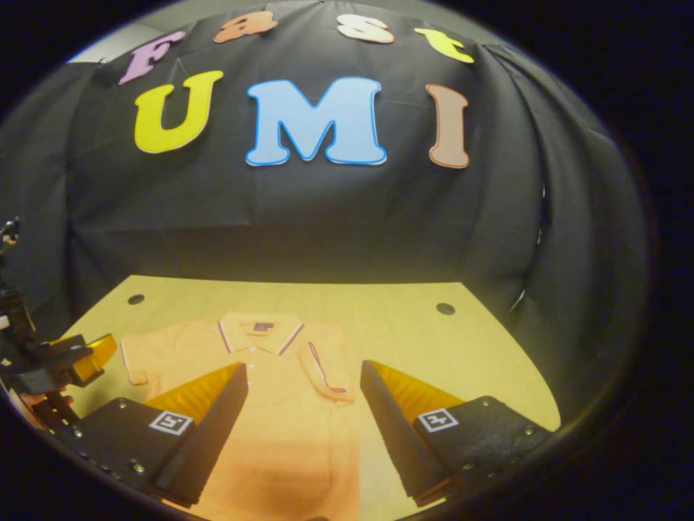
Of the point at (348, 260) and the point at (292, 401), which is a longer way from the camera?
The point at (348, 260).
What's the depth to the point at (293, 157)? A rough figure will do.
0.51 m.
How far would I have to move to get from the point at (173, 213) to the point at (293, 157) in a straight line? A rough figure will do.
0.37 m.
Along the viewing direction, how far away is the point at (140, 363)? A rough figure will do.
0.25 m.
